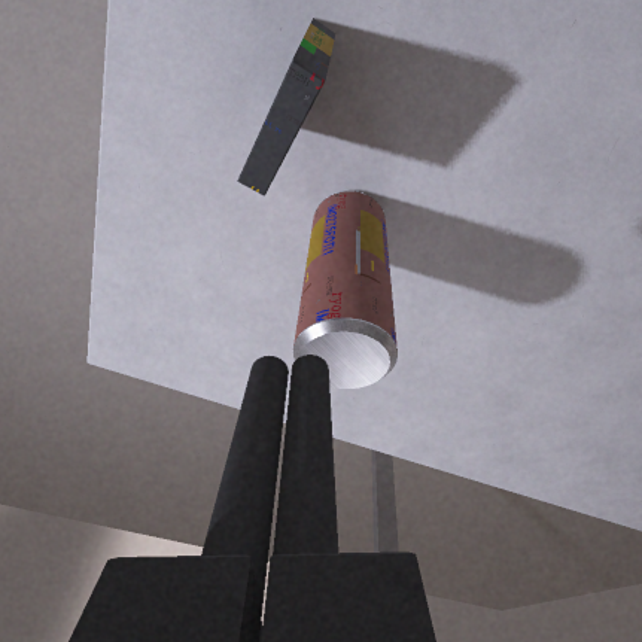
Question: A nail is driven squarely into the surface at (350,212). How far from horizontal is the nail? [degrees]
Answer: About 0 deg

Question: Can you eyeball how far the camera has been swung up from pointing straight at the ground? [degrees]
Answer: About 45 deg

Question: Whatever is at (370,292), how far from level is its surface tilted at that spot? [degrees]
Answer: About 90 deg

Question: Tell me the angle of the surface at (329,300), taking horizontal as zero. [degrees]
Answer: About 90 deg

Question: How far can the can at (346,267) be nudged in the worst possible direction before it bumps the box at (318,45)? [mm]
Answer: About 52 millimeters

